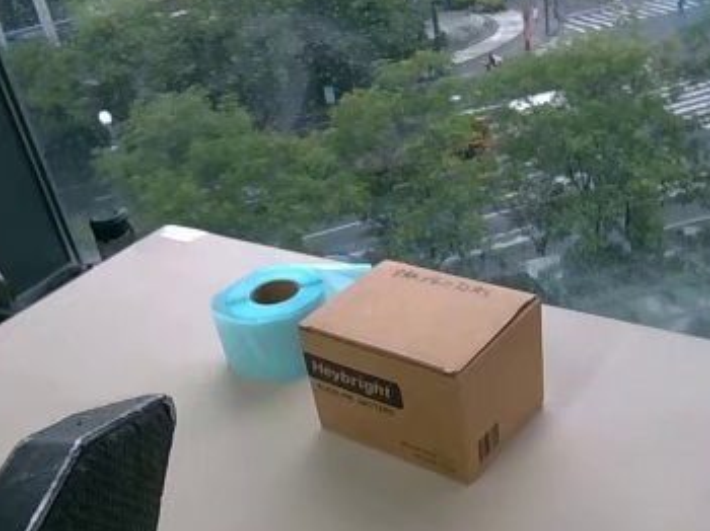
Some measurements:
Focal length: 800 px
Q: For my lab report, what is the width of the cardboard box at pixel (422, 359), in mm?
A: approximately 161 mm
Q: Depth to the cardboard box at pixel (422, 359), please. Measure in mm.
A: approximately 466 mm
